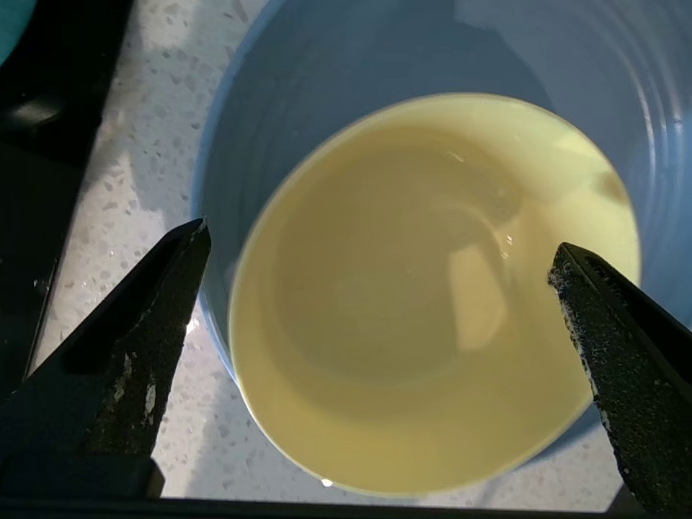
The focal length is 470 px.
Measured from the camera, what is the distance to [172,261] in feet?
0.330

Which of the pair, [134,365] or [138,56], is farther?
[138,56]

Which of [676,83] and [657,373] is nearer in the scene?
[657,373]

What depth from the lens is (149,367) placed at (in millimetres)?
88

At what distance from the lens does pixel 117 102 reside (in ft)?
0.438

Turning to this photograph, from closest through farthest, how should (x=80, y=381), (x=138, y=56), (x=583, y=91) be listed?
(x=80, y=381)
(x=138, y=56)
(x=583, y=91)

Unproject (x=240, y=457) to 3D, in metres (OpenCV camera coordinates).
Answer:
(-0.041, 0.076, 0.176)

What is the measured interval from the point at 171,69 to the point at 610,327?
133 millimetres

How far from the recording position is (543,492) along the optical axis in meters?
0.232

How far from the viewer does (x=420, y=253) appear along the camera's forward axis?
0.555 feet

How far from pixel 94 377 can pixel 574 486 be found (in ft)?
0.817

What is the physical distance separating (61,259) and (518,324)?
158mm

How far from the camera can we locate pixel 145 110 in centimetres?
13.6

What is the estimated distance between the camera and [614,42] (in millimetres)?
171

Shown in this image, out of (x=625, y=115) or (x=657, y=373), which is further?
(x=625, y=115)

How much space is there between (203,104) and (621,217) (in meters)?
0.131

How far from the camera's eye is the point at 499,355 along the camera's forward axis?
17.7cm

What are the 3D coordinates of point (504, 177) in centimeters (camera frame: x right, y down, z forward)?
(5.4, -2.8, 16.2)

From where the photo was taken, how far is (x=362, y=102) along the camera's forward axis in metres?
0.160

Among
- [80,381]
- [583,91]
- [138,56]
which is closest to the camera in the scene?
[80,381]

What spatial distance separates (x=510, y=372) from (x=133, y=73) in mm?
158

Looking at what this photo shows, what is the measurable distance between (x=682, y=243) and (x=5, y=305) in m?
0.250

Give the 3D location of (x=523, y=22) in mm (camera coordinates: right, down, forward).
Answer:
(63, -85, 168)
